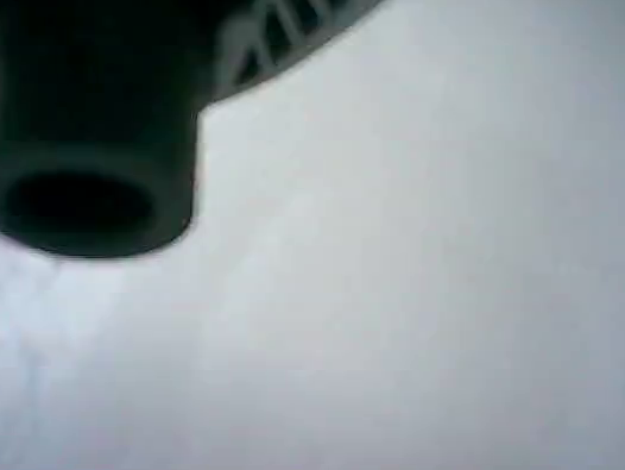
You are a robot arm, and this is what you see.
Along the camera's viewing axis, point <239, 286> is 196 mm out.
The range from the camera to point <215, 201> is 186 mm.
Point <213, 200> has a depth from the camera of 186 mm.
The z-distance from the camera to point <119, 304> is 196 mm.
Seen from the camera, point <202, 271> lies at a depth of 194 mm.
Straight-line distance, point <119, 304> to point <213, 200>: 53 mm.
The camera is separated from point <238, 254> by 192 mm.
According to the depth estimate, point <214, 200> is 186 mm from the camera.
